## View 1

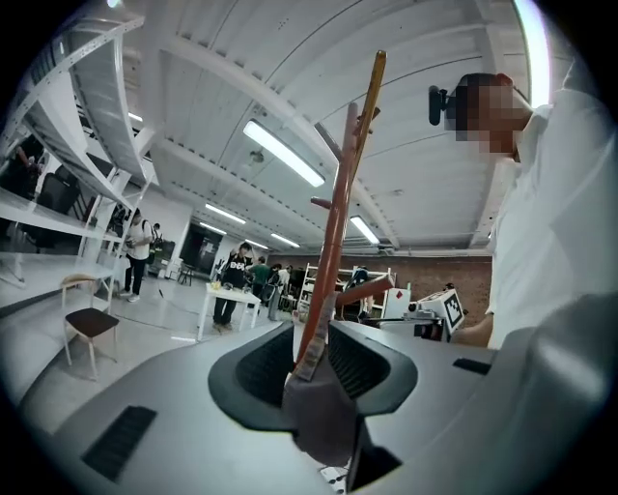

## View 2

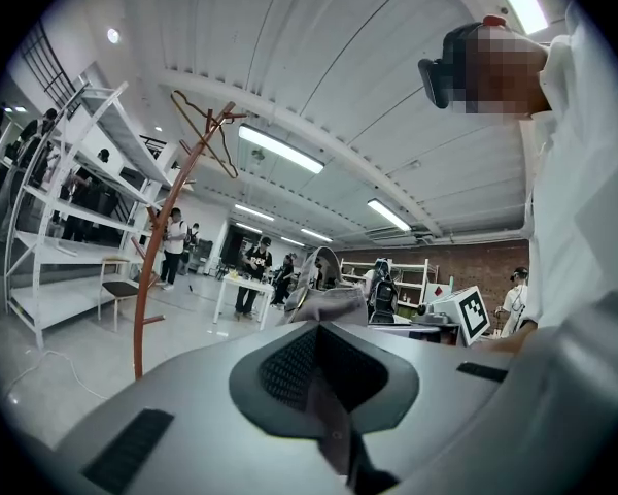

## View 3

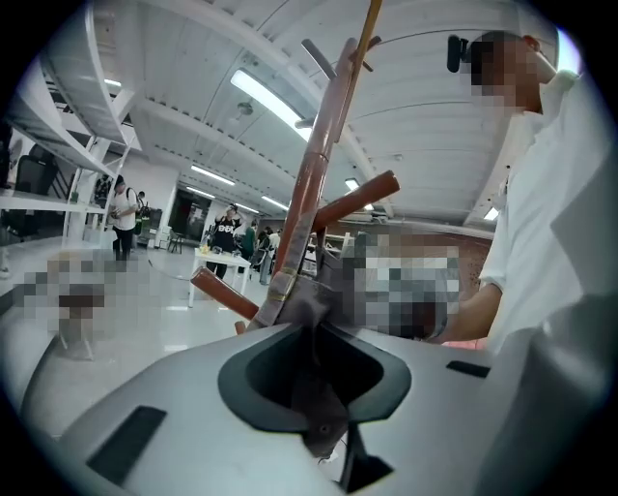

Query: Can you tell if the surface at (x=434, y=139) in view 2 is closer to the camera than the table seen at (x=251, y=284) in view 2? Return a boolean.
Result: True
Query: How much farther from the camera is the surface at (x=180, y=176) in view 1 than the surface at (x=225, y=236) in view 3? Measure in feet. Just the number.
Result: 1.7
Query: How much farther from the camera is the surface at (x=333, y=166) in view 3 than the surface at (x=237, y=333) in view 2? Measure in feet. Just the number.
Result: 1.9
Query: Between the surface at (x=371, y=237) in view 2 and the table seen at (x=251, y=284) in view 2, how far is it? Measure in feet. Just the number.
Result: 11.8
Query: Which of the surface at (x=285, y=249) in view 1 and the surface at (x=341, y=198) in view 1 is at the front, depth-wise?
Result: surface at (x=341, y=198) in view 1
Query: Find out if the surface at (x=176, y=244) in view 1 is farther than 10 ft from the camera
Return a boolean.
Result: True
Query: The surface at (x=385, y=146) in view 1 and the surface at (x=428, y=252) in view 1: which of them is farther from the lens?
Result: surface at (x=428, y=252) in view 1
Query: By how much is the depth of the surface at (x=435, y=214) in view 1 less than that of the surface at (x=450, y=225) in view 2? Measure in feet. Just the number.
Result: 1.6
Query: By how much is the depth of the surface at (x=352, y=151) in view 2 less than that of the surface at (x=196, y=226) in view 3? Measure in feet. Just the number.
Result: 8.6
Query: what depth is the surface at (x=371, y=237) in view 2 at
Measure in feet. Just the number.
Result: 14.8
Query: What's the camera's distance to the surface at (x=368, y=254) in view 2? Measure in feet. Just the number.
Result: 17.0
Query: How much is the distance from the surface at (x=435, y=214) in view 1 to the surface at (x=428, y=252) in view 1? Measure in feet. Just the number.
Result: 4.6
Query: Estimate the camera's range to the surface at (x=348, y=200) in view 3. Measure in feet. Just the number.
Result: 0.4
